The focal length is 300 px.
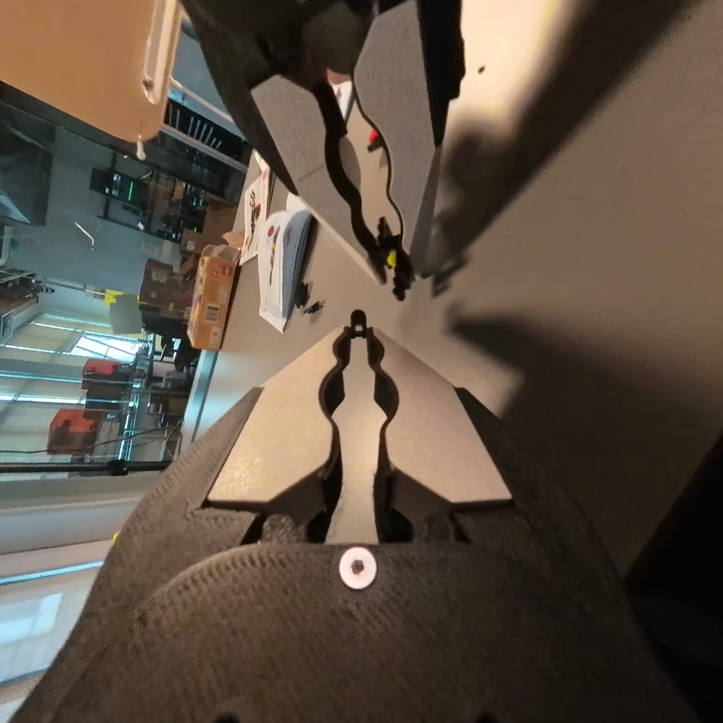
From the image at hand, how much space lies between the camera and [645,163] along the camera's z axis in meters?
0.099

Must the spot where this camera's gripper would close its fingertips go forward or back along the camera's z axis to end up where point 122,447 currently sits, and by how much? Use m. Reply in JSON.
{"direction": "forward", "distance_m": 3.147}

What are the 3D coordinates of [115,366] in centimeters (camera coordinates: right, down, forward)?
(-369.7, 7.1, 455.7)

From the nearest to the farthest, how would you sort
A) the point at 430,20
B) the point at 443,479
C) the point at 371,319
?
1. the point at 443,479
2. the point at 430,20
3. the point at 371,319

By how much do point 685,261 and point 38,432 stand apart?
5580 millimetres

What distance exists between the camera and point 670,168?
0.094m

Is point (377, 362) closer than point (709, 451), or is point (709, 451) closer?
point (709, 451)

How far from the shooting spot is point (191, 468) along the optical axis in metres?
0.071

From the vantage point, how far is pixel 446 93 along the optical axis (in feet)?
0.359

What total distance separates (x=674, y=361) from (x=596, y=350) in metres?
0.019

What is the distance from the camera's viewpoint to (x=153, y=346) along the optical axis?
466.7 centimetres

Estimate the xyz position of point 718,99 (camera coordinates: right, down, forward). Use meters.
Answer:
(0.103, -0.076, 0.088)

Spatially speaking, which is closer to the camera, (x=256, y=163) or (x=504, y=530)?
(x=504, y=530)

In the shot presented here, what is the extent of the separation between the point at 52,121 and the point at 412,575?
5.670 m

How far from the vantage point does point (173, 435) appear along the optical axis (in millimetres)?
3455

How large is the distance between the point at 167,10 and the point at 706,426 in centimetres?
63.0

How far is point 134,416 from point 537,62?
4948mm

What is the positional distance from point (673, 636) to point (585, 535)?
0.057 metres

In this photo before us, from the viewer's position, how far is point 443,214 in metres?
0.167

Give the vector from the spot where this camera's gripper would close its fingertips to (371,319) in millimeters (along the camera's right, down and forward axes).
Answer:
(7, -13, 53)

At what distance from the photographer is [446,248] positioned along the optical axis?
162 millimetres

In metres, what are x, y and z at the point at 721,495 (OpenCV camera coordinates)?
(0.091, 0.034, 0.076)

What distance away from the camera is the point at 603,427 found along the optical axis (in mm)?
97

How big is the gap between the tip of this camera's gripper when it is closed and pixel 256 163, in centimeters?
58.8

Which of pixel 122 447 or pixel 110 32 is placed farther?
pixel 122 447

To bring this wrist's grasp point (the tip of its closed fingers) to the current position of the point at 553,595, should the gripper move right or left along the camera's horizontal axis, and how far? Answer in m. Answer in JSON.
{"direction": "right", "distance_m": 0.030}

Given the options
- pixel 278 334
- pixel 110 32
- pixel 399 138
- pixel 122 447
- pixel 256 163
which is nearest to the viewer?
pixel 399 138
